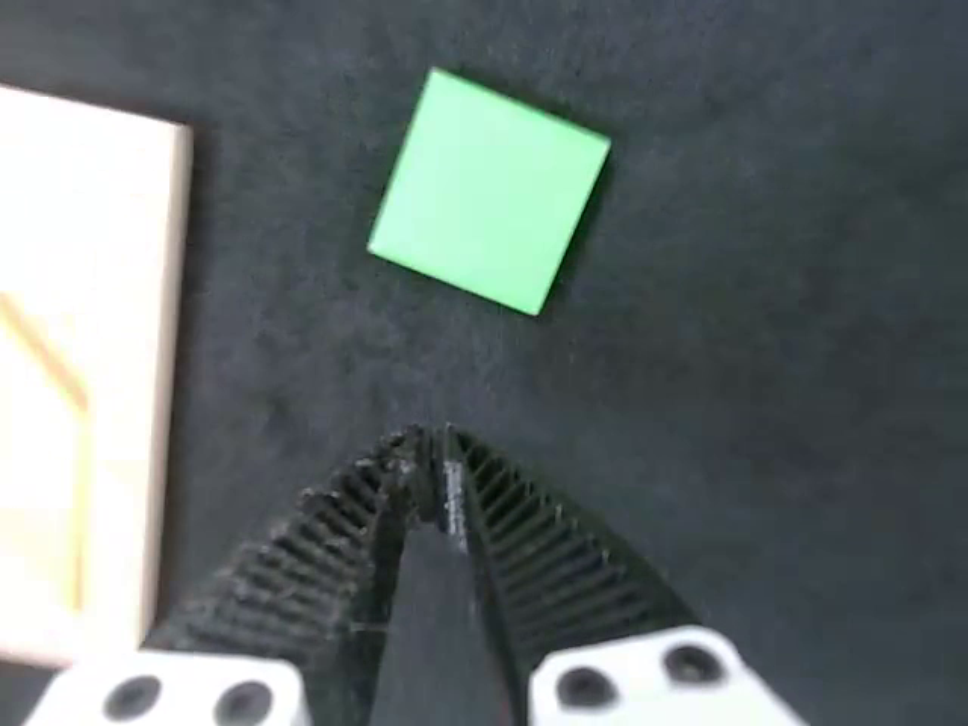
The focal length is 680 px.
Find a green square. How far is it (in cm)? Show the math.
Pixel: (487, 188)
Edge pixels: (449, 285), (522, 103)
Size in the image = √((522 − 449)² + (285 − 103)²) = 196 px
Actual size ≈ 3.7 cm
Depth = focal length × actual size / size in the image = 680 × 3.7 / 196 = 12.8 cm
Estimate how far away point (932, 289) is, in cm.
14.7
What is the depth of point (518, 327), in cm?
14.9
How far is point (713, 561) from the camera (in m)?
0.168
